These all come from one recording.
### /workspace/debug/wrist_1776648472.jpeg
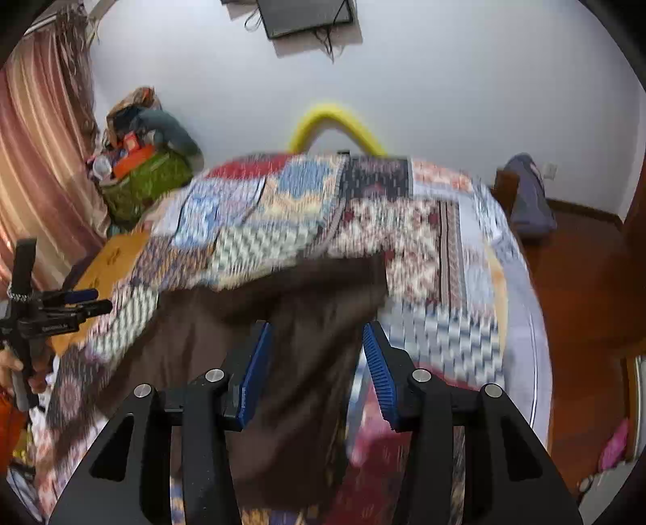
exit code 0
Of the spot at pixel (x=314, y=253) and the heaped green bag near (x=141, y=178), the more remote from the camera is the heaped green bag near (x=141, y=178).
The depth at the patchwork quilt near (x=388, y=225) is 16 inches.
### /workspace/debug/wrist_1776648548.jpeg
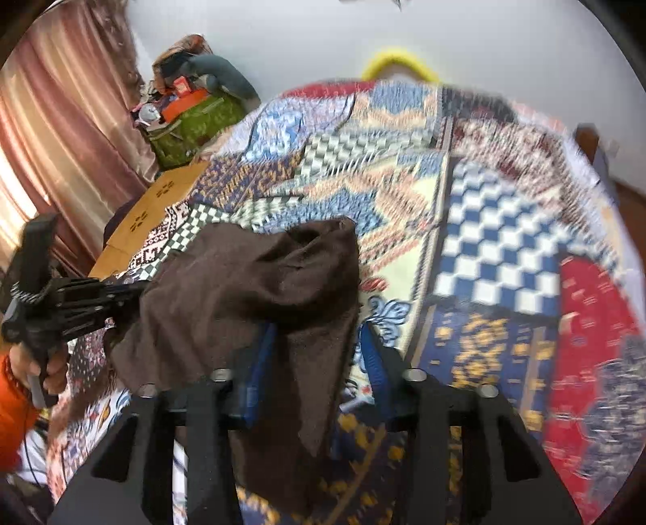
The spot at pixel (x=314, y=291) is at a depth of 5 inches.
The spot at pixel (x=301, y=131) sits 16 inches from the camera.
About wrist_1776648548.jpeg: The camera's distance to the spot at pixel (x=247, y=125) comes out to 20 inches.
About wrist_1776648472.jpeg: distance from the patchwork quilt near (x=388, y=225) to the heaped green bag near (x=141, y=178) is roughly 56 inches
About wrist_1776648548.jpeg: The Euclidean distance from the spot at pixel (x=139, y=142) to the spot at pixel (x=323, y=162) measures 67 inches.
